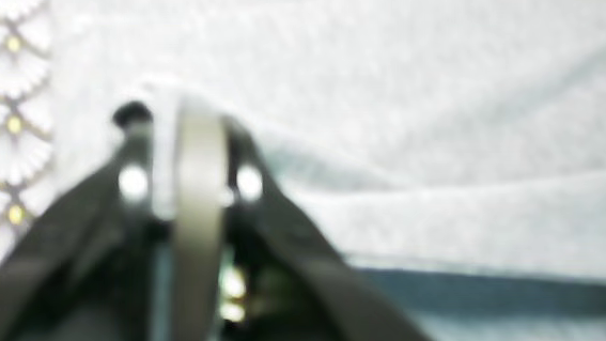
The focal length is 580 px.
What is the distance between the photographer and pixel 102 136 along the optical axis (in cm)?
23.2

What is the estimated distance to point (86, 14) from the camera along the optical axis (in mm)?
250

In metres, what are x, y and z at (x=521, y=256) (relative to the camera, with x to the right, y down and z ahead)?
(0.079, 0.032, 0.239)

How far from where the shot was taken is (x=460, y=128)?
257 millimetres

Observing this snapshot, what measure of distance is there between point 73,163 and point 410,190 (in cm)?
13.5

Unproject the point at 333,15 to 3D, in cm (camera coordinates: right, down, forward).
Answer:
(1.2, -6.8, 26.8)

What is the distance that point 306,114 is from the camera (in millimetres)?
249

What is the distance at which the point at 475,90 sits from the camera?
0.265m

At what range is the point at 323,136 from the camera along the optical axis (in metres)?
0.246

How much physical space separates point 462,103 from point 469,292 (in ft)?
0.256

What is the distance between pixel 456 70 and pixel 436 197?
61mm

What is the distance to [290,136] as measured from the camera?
9.42 inches

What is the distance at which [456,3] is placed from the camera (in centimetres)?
27.9

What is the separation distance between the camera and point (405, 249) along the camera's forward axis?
0.219 meters

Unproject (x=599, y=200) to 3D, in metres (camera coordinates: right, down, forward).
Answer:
(0.112, 0.012, 0.256)

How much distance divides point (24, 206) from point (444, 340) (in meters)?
0.168
